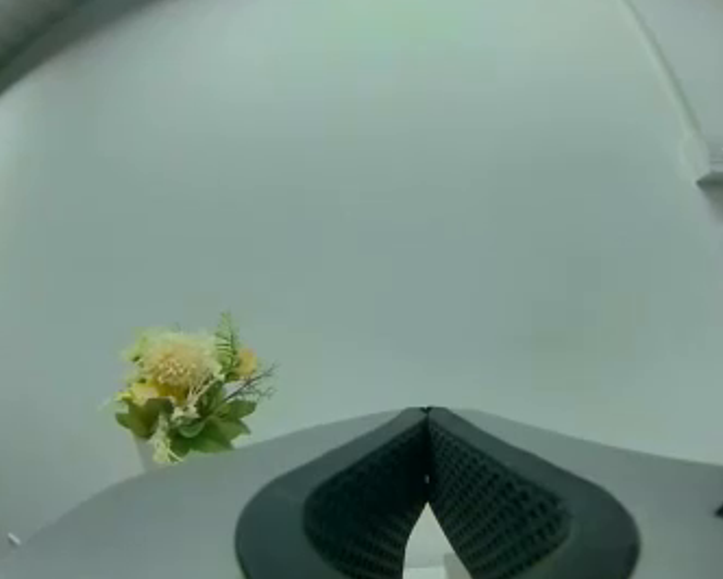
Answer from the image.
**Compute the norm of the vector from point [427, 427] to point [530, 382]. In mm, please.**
378

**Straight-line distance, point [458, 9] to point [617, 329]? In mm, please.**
706

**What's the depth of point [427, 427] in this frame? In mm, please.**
102

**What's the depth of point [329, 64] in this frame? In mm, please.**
578

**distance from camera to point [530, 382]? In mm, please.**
406

